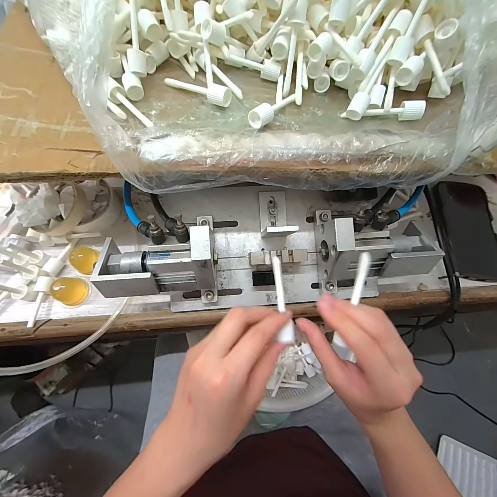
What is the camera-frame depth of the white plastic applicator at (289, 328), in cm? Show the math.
Edges: (279, 259), (286, 344)
Actual span across the line of sight ≈ 8.4 cm
Span in pixels = sqrt((286 - 279)^2 + (344 - 259)^2) = 85 px
Focal length ≈ 240 px
Depth = focal length * actual span / span in pixels = 240 * 8.4 / 85 = 23.7 cm
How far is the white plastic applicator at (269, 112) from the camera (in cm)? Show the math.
Edges: (249, 123), (295, 95)
Actual span across the line of sight ≈ 5.8 cm
Span in pixels = sqrt((295 - 249)^2 + (123 - 95)^2) = 54 px
Depth = focal length * actual span / span in pixels = 240 * 5.8 / 54 = 25.8 cm
